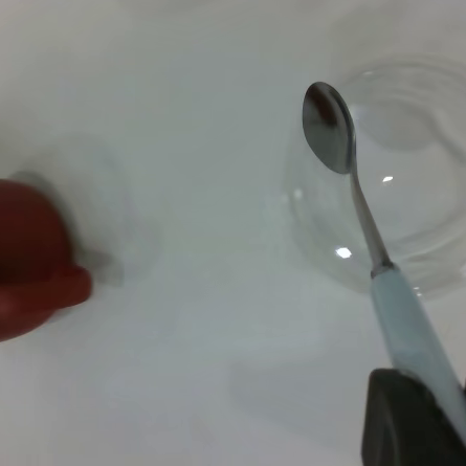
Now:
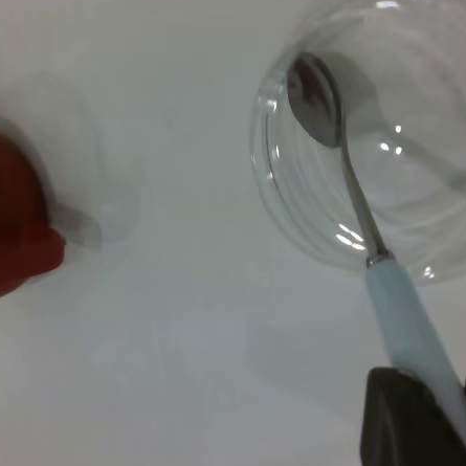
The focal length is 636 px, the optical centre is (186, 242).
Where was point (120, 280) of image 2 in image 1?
[143, 314]
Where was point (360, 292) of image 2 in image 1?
[370, 311]
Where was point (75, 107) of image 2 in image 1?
[107, 161]
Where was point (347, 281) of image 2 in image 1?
[358, 302]
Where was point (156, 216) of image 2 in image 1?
[181, 254]
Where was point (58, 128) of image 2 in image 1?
[89, 179]
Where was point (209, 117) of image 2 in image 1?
[235, 167]
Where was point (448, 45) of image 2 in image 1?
[440, 106]
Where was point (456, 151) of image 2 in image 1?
[449, 189]
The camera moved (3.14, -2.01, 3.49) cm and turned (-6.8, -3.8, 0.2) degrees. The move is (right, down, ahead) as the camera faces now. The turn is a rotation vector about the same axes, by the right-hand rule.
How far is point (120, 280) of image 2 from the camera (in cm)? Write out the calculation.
In image 1: (143, 314)
Lens distortion: small
Without the rotation = (143, 314) rotated by (6.8, 3.8, -0.2) degrees = (186, 238)
Disparity in x = 186 - 120 = 66 px
Pixels from centre = 186 - 186 = 0 px
Depth = (focal length * move right - pixels from centre * move ahead) / disparity = (636 * 3.14 - 0 * 3.49) / 66 = (1997.04 - 0) / 66 = 1997.04 / 66 = 30.3 cm
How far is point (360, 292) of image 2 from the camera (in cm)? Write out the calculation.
In image 1: (370, 311)
Lens distortion: small
Without the rotation = (370, 311) rotated by (6.8, 3.8, -0.2) degrees = (416, 235)
Disparity in y = 235 - 292 = -57 px
Pixels from centre = 235 - 242 = -7 px
Depth = (focal length * move down - pixels from centre * move ahead) / disparity = (636 * (-2.01) - (-7) * 3.49) / (-57) = (-1278.36 - (-24.43)) / (-57) = -1253.93 / (-57) = 22.0 cm
